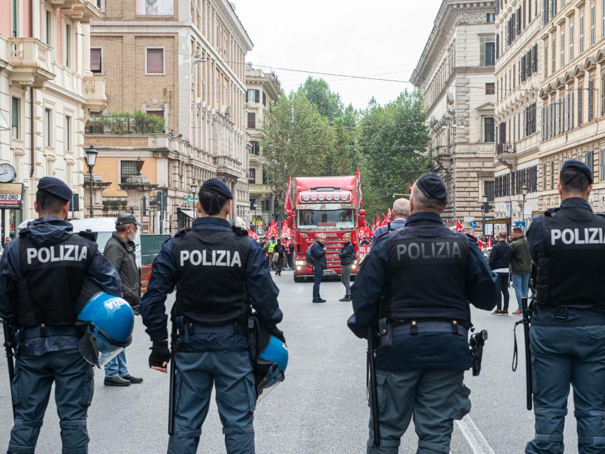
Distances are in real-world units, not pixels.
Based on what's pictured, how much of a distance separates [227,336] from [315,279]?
1823 centimetres

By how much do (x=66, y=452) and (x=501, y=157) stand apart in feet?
206

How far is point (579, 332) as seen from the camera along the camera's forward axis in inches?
227

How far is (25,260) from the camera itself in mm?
5849

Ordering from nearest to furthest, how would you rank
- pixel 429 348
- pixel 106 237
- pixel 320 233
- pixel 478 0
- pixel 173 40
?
pixel 429 348 → pixel 106 237 → pixel 320 233 → pixel 173 40 → pixel 478 0

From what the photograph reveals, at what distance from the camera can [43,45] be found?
34.5 m

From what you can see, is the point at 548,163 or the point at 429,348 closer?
the point at 429,348

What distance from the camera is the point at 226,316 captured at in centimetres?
581

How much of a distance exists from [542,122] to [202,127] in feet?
74.1

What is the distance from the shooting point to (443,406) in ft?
17.8

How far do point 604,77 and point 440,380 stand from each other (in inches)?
1705

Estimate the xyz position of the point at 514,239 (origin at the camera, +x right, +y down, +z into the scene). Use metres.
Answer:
(4.16, 0.25, 19.87)

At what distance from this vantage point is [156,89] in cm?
6273

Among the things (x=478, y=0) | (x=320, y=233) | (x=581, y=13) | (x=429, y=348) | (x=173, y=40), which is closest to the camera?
(x=429, y=348)

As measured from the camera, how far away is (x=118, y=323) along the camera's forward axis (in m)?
5.78

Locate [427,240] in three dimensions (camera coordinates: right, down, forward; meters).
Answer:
(0.69, 0.07, 5.53)

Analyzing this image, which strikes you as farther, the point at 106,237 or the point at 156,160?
the point at 156,160

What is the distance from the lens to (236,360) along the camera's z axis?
229 inches

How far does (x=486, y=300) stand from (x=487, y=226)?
70.5 metres

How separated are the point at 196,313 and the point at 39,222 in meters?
1.05

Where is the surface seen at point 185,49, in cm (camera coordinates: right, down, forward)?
(-712, -1085, 6224)

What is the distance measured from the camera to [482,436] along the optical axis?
25.4 feet

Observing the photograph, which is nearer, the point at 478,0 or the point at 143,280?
the point at 143,280
